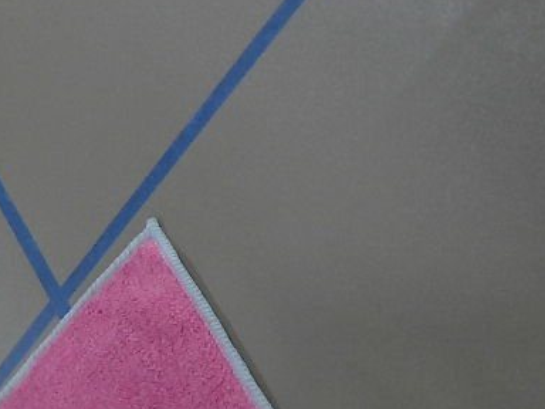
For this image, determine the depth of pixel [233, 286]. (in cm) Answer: 29.6 cm
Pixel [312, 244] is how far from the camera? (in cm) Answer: 27.6 cm
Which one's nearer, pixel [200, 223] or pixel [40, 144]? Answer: pixel [200, 223]
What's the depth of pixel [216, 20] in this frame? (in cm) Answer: 34.0 cm
